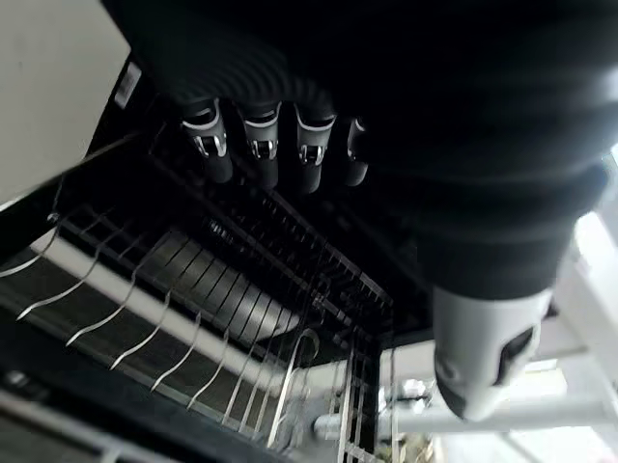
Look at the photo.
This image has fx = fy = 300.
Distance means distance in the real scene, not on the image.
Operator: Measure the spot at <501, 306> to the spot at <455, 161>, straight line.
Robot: 0.061 m.
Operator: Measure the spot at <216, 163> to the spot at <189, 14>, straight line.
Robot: 0.081 m.
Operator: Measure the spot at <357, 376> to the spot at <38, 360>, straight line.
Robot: 0.398 m.
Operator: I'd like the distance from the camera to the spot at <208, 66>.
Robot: 0.073 m.
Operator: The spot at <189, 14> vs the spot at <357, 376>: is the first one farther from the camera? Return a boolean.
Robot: False
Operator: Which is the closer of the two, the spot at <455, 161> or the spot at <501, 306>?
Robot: The spot at <455, 161>.
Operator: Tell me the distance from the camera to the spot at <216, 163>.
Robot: 0.139 m.
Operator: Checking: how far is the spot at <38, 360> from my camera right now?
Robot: 0.144 m.
